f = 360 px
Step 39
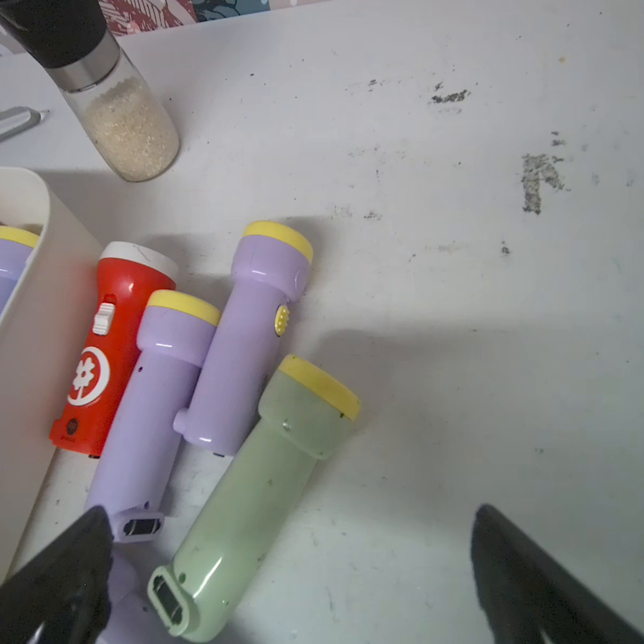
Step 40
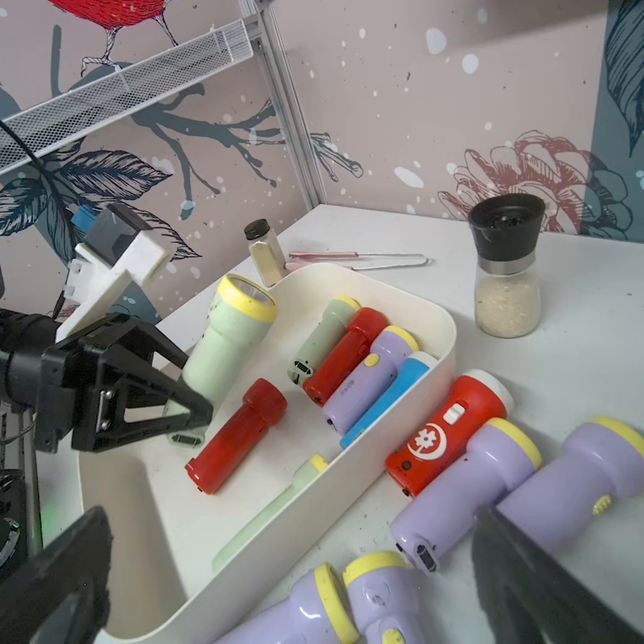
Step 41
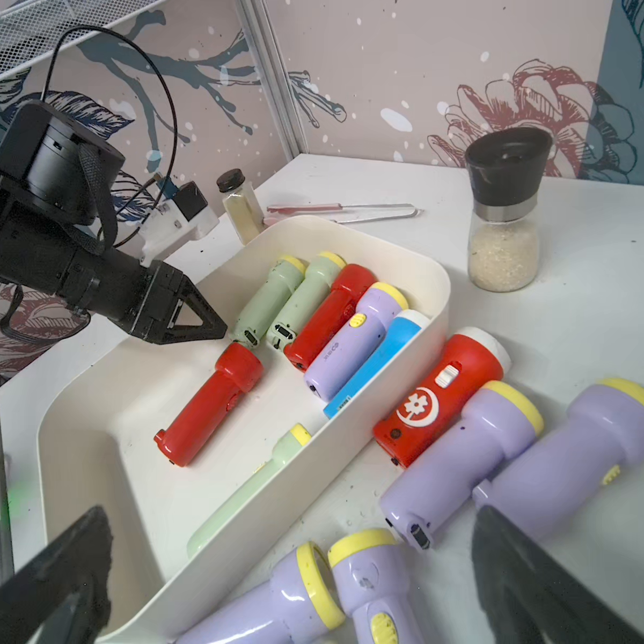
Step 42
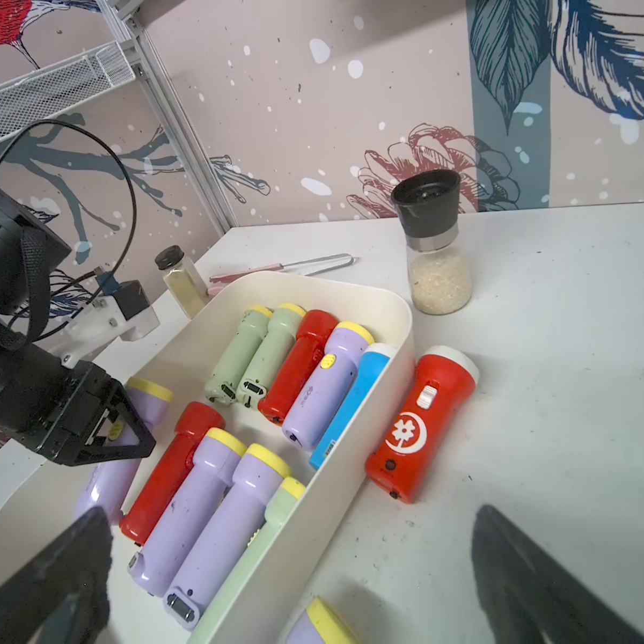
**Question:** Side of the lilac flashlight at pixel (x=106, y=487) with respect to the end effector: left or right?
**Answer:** Left

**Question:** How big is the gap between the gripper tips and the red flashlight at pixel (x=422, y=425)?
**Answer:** 8.1 in

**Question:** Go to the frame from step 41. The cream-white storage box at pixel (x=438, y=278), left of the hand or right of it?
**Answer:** Right

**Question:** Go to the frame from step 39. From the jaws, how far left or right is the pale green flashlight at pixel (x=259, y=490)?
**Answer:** Left 0.6 in

